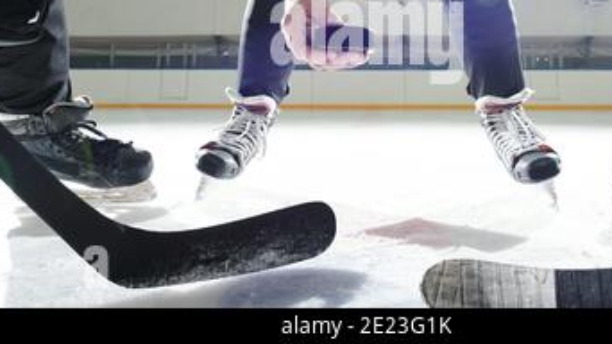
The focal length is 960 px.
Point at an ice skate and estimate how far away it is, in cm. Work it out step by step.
Location: (85, 153)
Opposite edges: (4, 115), (154, 196)
Span in pixels = sqrt((154 - 4)^2 + (196 - 115)^2) = 170 px
Physical span ≈ 31.6 cm
Distance from the camera = focal length * physical span / span in pixels = 960 * 31.6 / 170 = 178.4 cm
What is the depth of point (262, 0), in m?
1.952
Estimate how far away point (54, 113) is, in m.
1.782
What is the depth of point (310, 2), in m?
1.593
